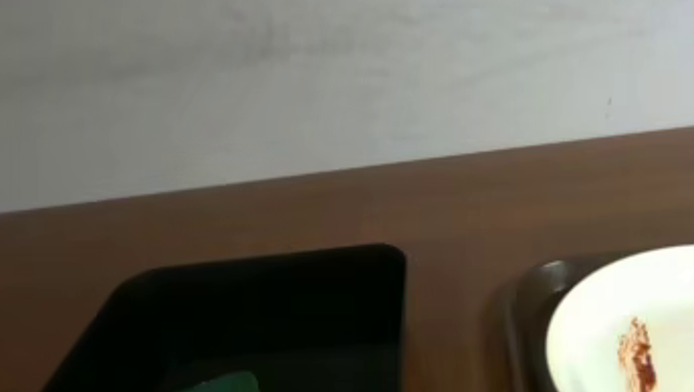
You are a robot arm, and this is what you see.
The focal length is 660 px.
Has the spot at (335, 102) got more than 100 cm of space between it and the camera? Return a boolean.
false

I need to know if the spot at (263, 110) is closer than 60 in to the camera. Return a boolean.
true

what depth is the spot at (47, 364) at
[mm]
around 445 mm

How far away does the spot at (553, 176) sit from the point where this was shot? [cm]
around 54.2 cm

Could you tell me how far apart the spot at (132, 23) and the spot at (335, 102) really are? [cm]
around 18.8 cm

